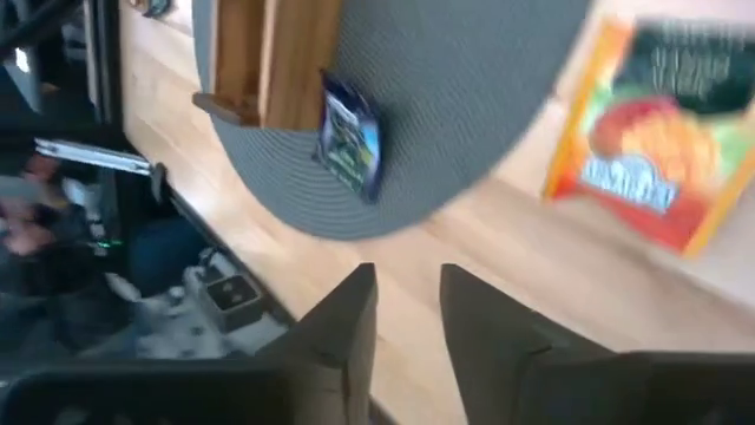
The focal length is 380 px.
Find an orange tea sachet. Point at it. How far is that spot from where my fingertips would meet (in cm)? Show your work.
Where the fingertips would meet: pixel (411, 280), depth ~ 10.9 cm
Orange tea sachet: pixel (656, 152), depth ~ 14.8 cm
Ahead = object depth - fingertip depth = 14.8 - 10.9 = 3.9 cm
Right of the fingertips ~ 10.0 cm
Down from the fingertips ~ -4.3 cm
Straight-line distance = sqrt(ahead**2 + right**2 + down**2) = sqrt(3.9**2 + 10.0**2 + (-4.3)**2) = 11.6 cm
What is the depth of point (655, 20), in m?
0.14
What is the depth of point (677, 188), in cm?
14.4
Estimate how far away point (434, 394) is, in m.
0.25
